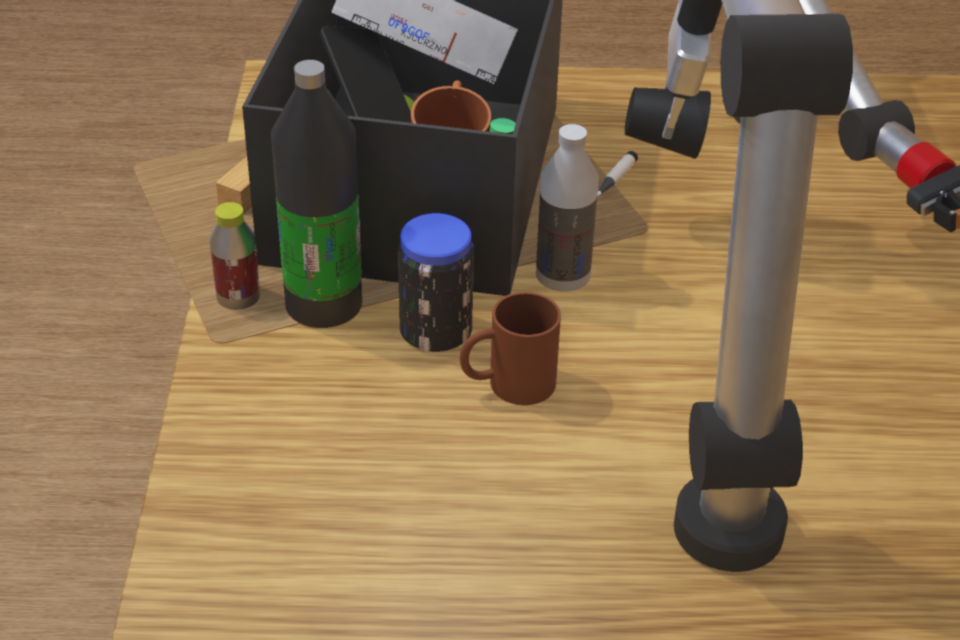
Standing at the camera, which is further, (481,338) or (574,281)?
(574,281)

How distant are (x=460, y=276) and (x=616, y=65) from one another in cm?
185.8

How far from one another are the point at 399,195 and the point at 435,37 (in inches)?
8.95

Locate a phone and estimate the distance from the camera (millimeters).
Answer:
(365, 74), 1796 millimeters

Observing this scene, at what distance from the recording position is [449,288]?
164.6 centimetres

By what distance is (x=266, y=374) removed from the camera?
1677mm

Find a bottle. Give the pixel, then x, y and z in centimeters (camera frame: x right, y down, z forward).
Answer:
[567, 214], at (9.7, -11.7, 171.9)

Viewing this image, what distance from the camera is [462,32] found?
1.82m

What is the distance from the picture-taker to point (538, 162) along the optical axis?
1.92 metres

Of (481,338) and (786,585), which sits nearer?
(786,585)

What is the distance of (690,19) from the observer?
5.477ft

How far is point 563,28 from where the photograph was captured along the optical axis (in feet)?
11.54

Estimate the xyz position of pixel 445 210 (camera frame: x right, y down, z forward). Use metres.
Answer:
(-0.038, -0.121, 1.717)

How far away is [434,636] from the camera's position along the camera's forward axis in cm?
141.7

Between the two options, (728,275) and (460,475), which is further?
(460,475)

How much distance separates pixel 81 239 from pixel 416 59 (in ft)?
3.56

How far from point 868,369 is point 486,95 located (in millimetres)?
667

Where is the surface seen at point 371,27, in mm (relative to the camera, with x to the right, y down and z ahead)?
(-128, -344, 1820)

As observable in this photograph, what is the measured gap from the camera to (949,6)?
11.897 feet
